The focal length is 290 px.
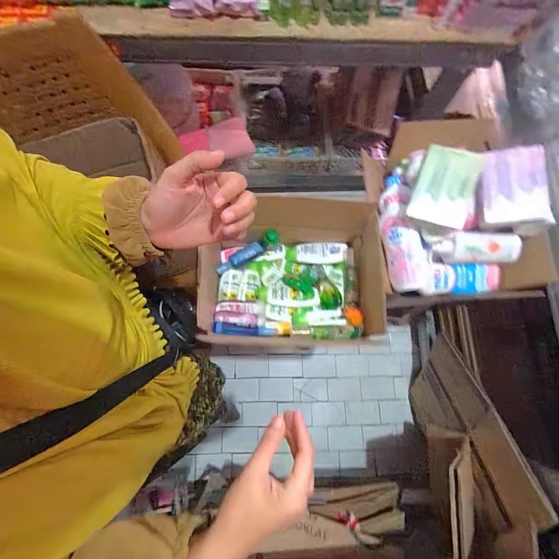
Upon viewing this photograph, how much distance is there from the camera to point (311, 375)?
1.278 meters

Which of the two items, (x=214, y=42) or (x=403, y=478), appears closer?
(x=214, y=42)

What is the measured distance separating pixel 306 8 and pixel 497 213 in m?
0.627

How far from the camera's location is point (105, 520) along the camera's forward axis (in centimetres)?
27.7

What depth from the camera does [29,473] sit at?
20.4 cm

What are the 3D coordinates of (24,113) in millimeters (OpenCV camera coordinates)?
(-641, -417, 732)

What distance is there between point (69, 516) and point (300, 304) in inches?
24.38

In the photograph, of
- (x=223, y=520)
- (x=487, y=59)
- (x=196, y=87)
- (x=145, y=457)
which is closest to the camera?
(x=223, y=520)

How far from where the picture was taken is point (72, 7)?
26.37 inches

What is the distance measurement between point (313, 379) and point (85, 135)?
1.167m

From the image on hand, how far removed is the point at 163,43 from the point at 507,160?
0.829 metres

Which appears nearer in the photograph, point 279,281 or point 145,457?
point 145,457

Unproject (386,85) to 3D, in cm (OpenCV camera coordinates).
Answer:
(38.2, -69.7, 104.3)

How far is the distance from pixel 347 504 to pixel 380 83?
135.2 centimetres

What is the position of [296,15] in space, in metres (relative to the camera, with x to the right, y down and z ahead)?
(0.040, -0.619, 0.681)

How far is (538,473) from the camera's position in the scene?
69.6cm

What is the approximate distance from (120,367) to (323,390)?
109.8cm

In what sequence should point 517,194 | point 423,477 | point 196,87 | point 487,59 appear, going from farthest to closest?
point 196,87, point 423,477, point 487,59, point 517,194

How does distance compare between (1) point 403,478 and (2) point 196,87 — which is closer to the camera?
(1) point 403,478

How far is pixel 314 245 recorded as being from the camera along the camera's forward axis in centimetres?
82.4

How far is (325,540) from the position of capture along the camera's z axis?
0.687m

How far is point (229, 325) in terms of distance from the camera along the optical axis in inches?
28.34

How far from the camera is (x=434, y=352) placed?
1171 millimetres
